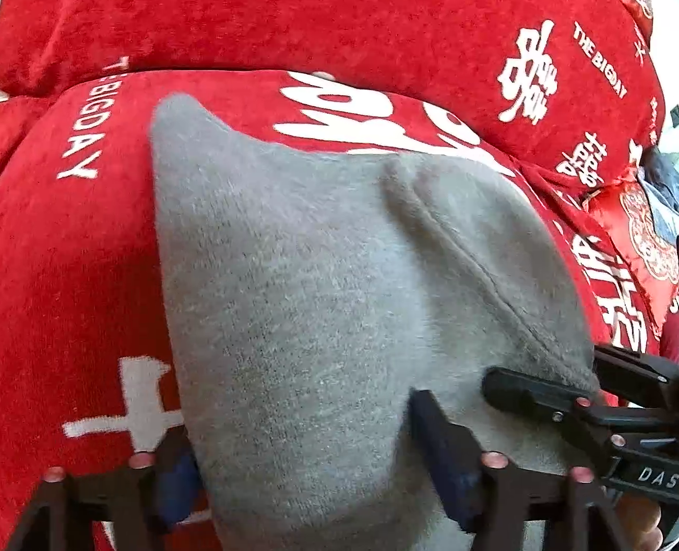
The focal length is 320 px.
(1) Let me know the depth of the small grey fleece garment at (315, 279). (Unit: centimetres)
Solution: 11.8 centimetres
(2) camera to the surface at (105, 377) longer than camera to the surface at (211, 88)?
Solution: no
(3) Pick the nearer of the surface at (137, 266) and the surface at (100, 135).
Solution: the surface at (137, 266)
